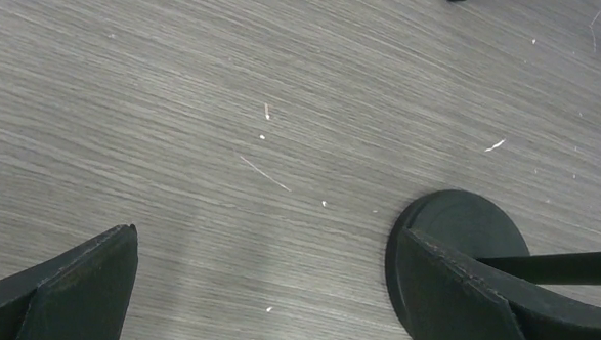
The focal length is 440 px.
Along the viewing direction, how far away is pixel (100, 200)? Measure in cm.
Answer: 22.0 cm
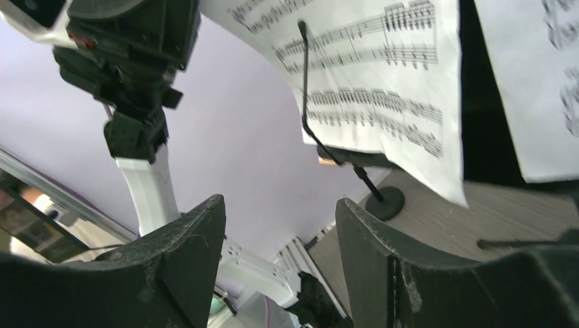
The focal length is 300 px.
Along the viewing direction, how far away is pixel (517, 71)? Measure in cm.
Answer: 11.7 cm
